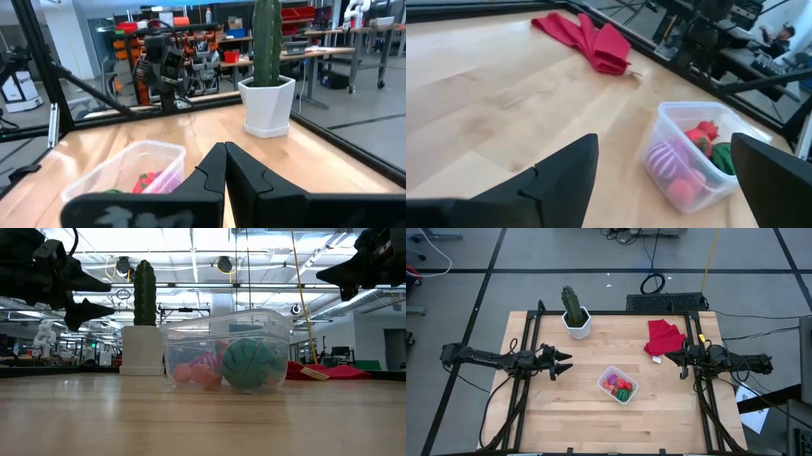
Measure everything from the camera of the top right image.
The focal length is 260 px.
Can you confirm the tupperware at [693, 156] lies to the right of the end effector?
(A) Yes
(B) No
(A)
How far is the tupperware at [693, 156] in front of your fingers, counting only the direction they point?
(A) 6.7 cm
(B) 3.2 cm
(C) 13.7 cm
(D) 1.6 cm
(C)
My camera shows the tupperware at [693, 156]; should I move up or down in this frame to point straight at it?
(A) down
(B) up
(A)
